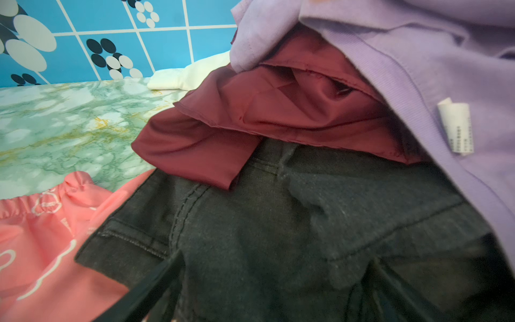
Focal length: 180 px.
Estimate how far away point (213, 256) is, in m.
0.101
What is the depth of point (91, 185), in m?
0.185
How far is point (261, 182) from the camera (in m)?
0.137
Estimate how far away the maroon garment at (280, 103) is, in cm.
13.4
